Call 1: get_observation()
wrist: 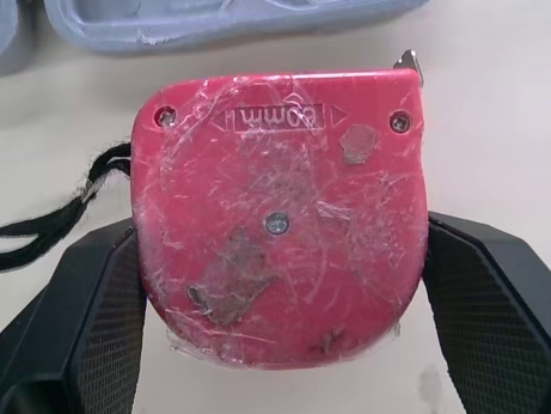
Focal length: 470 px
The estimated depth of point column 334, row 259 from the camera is 9.2cm.
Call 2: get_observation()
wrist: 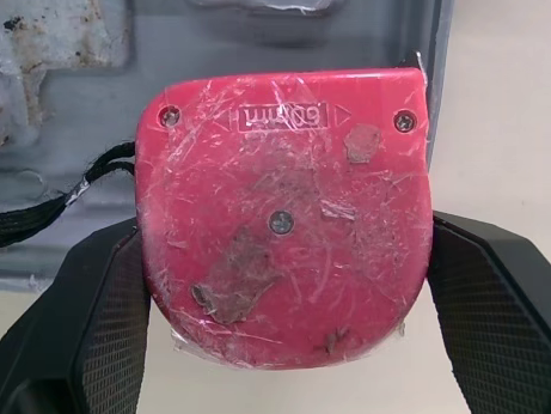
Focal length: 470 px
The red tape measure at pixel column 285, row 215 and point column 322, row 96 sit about 2.3cm from each other.
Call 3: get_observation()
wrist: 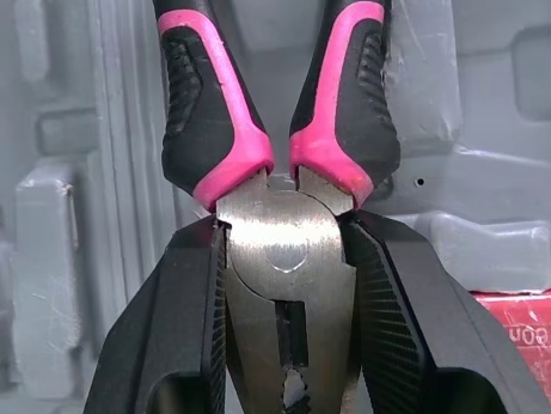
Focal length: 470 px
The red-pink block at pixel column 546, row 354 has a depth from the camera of 12.1cm.
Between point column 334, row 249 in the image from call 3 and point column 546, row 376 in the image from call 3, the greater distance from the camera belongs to point column 546, row 376 in the image from call 3.
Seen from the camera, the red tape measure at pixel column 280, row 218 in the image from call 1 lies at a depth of 9.1cm.
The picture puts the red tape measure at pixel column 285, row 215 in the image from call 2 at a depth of 8.9cm.
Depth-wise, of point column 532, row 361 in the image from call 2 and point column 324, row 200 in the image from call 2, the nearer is point column 532, row 361 in the image from call 2.
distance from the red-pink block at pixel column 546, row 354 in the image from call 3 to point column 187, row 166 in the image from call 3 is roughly 9.9cm
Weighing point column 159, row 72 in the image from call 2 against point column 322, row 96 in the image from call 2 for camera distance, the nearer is point column 322, row 96 in the image from call 2.
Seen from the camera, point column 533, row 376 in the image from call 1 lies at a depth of 6.6cm.
